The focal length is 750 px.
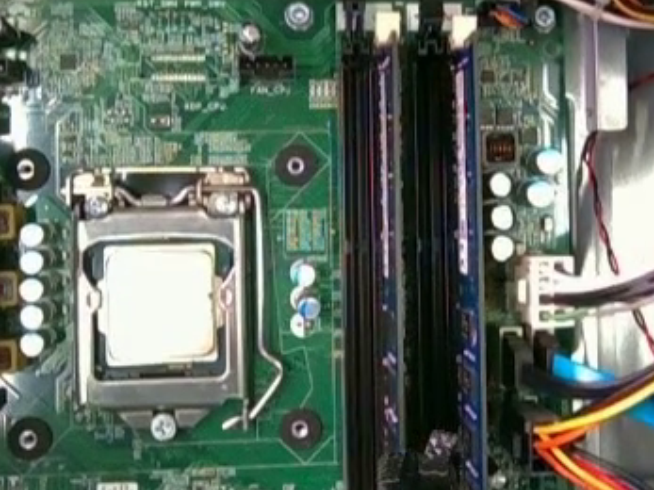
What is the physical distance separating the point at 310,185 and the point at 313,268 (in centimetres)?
2.4

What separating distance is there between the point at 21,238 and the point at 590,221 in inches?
6.56

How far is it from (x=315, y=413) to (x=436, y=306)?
1.83 inches

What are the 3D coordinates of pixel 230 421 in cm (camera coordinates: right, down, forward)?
(-2.7, 4.9, 21.4)

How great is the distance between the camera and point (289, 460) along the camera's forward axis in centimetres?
21.9

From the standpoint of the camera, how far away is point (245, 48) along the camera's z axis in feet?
0.692

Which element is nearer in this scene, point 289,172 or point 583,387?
point 583,387

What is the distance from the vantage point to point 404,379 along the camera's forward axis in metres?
0.213

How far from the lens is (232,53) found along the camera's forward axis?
213 mm

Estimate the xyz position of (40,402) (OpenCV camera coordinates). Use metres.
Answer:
(-0.080, 0.044, 0.216)

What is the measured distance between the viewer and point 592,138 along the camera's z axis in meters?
0.226

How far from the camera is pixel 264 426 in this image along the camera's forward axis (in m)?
0.218

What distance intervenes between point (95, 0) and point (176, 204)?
0.063 meters

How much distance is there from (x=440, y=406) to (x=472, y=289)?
0.134ft

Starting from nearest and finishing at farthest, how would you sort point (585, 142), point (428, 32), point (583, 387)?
point (583, 387) < point (428, 32) < point (585, 142)

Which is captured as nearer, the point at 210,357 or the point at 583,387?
the point at 583,387

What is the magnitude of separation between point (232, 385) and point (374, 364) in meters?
0.040

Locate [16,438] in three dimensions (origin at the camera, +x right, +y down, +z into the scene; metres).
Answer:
(-0.086, 0.053, 0.216)

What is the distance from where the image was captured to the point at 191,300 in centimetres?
21.1

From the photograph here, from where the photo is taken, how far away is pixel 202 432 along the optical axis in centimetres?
21.8

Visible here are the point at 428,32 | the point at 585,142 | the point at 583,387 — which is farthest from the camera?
the point at 585,142

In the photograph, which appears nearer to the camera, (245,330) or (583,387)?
(583,387)

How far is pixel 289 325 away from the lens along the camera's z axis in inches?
8.57
